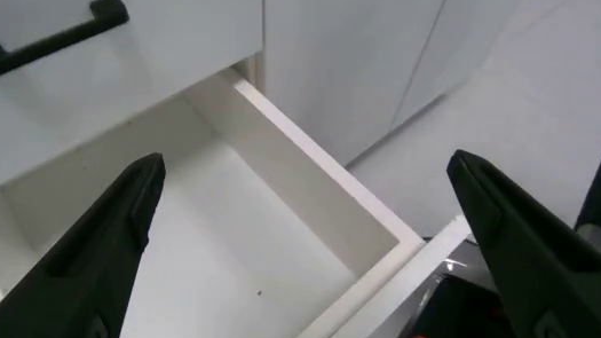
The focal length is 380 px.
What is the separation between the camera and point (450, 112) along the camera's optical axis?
119.7cm

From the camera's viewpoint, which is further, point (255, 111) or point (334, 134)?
point (334, 134)

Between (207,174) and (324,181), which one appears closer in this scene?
(324,181)

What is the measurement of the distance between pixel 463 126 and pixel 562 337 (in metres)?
1.18

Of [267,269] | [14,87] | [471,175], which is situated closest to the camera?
[471,175]

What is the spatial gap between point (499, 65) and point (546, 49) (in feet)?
0.77

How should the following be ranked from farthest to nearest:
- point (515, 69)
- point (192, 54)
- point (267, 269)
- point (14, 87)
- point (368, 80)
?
1. point (515, 69)
2. point (368, 80)
3. point (267, 269)
4. point (192, 54)
5. point (14, 87)

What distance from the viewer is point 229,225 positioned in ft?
1.63

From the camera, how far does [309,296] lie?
1.463ft

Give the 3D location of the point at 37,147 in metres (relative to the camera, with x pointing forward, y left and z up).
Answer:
(0.313, 0.227, 0.019)

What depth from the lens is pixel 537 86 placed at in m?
1.32

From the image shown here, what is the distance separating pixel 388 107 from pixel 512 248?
0.74 meters

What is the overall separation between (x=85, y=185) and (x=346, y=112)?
44.1cm

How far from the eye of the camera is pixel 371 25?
57.5cm

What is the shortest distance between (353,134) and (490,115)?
65.3cm

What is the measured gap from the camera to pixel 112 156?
0.55 m

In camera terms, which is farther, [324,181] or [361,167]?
[361,167]

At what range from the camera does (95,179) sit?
52.5cm

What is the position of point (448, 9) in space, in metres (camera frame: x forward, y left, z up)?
(0.737, -0.276, 0.298)

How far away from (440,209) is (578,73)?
0.85 meters

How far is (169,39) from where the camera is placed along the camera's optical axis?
34.4 cm

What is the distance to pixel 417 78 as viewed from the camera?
0.84m

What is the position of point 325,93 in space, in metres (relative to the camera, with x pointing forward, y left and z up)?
(0.598, -0.038, 0.117)
